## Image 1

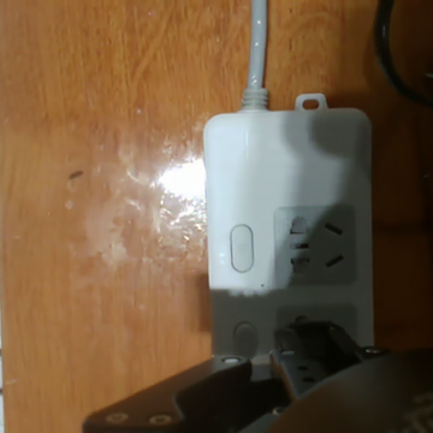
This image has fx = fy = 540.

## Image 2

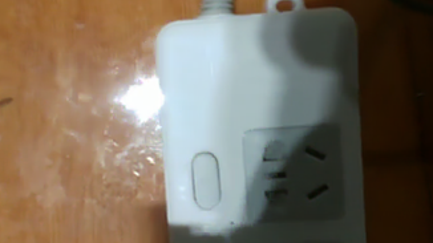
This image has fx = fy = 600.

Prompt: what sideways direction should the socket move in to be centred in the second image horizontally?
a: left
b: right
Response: a

